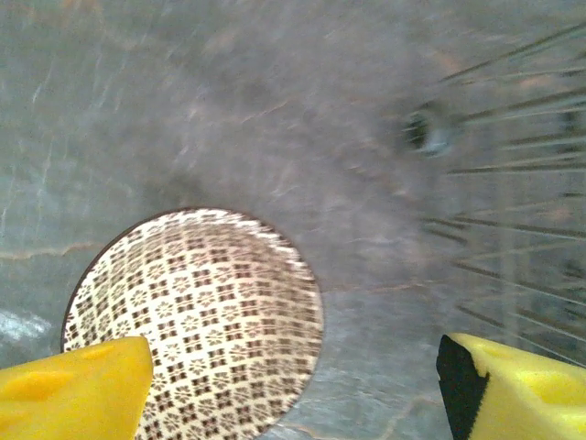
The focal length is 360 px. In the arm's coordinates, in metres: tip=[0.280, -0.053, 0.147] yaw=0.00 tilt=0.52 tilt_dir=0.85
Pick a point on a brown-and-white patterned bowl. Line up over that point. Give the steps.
Brown-and-white patterned bowl: pixel (221, 293)
Going straight down, the gripper lands at: (222, 270)
Gap right in the image ~ -0.002 m
Gap up in the image ~ -0.014 m
Image right, in the arm's axes = (cos(yaw), sin(yaw)) = (cos(0.00), sin(0.00)) = (1.000, 0.000)
Image up, in the arm's axes = (-sin(yaw), cos(yaw)) = (0.000, 1.000)
Move = gap right * image right + gap up * image up = -0.002 * (1.000, 0.000) + (-0.014) * (0.000, 1.000) = (-0.002, -0.014) m
Target = tip + move = (0.280, -0.053) + (-0.002, -0.014) = (0.278, -0.067) m
Length of the move = sqrt((-0.002)**2 + (-0.014)**2) = 0.014 m
Lined up already (within 0.02 m)? 0.014 < 0.02, so yes
